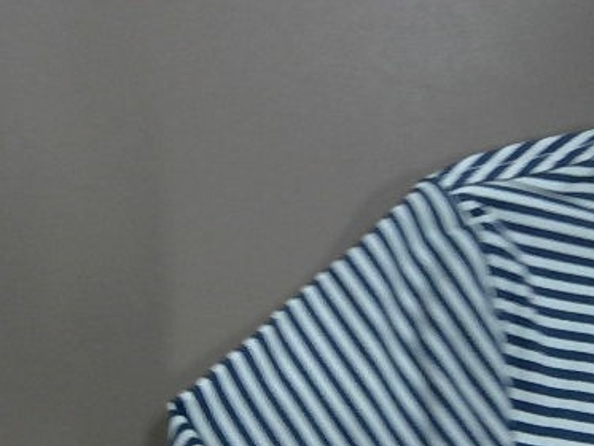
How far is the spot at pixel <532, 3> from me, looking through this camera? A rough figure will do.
Around 0.27 meters.
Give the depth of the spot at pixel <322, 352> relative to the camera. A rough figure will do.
Its depth is about 0.22 meters.
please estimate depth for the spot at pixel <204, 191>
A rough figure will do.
0.23 meters, roughly.
